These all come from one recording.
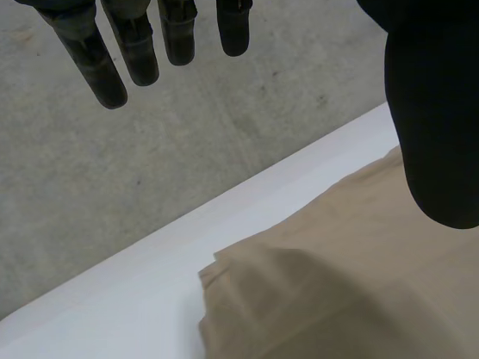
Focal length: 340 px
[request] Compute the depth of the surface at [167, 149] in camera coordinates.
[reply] 64.6 centimeters
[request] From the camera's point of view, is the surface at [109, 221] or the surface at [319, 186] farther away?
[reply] The surface at [109, 221]
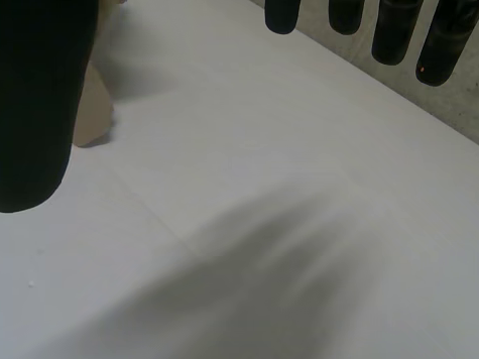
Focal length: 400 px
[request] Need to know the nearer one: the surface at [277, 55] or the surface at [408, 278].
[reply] The surface at [408, 278]
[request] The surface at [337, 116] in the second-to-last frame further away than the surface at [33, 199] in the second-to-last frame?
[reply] Yes
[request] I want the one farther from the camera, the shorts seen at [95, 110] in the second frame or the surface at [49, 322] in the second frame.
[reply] The shorts seen at [95, 110] in the second frame
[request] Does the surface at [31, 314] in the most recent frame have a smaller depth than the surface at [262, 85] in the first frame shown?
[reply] Yes
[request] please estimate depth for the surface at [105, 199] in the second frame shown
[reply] 35.0 centimeters
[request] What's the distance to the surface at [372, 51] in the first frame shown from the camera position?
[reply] 73.8 centimeters
